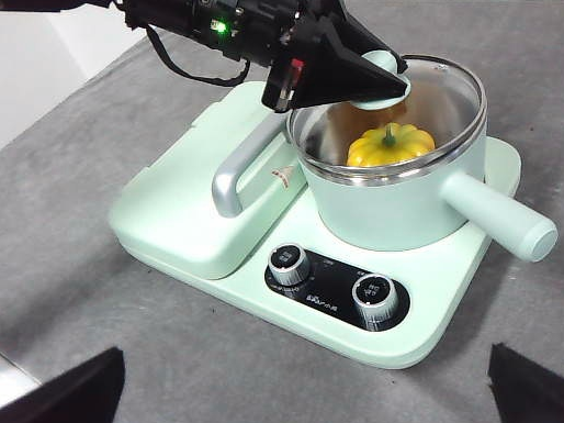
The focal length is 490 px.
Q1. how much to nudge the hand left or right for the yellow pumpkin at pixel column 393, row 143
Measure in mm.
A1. Around 75 mm right.

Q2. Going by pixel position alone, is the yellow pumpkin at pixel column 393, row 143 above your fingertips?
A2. Yes.

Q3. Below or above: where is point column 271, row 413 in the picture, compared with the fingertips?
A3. In the picture, point column 271, row 413 is below the fingertips.

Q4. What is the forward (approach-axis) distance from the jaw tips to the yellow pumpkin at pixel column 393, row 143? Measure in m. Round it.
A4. Roughly 0.33 m ahead of the tips.

